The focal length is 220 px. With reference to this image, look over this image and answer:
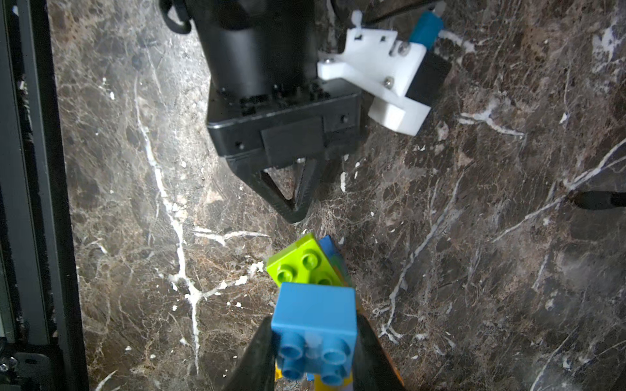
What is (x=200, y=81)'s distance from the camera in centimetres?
18.2

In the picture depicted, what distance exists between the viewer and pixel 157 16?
16.9 centimetres

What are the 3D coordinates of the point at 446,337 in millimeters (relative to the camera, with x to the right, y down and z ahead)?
(170, 159, 274)

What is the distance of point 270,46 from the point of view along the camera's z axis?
9.5 centimetres

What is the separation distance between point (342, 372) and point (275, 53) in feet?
0.416

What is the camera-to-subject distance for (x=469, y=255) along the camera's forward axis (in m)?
0.246

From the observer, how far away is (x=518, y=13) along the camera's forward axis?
187mm

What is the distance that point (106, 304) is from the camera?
22.7 centimetres

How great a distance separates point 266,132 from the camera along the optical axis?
0.358ft

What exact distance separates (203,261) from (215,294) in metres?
0.038

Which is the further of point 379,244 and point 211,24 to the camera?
point 379,244

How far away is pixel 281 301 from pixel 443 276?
234mm

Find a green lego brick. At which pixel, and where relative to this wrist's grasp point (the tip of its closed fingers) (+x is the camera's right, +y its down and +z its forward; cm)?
(306, 267), offset (-0.2, -1.8, 2.0)

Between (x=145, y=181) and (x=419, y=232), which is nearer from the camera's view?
(x=145, y=181)

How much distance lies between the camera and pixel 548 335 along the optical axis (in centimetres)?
28.7

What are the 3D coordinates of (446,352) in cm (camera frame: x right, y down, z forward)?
(17.5, 18.1, 28.0)

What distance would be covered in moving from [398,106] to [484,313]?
0.275 m

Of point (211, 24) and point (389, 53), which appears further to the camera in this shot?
point (389, 53)
